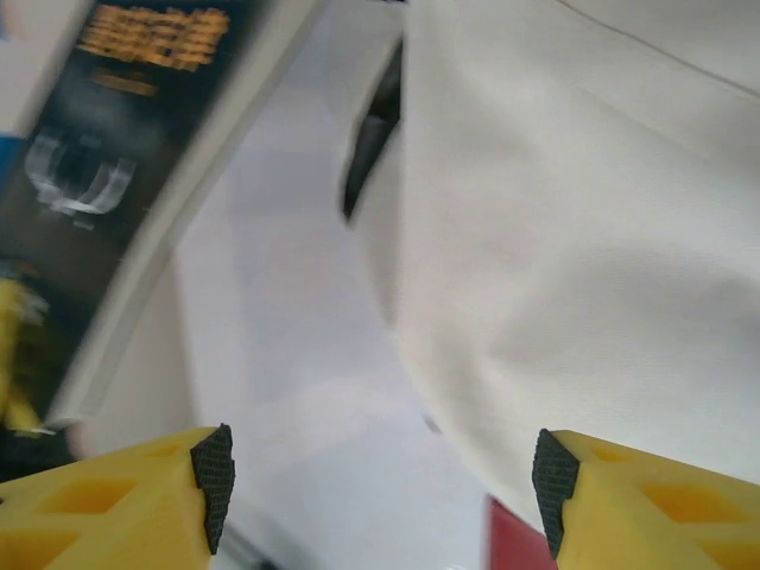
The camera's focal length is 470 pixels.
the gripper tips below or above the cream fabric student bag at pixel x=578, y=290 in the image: below
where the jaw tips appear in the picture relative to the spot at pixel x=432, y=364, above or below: below
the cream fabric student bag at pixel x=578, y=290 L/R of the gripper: right
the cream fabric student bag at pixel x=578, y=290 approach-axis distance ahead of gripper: 3.4 inches
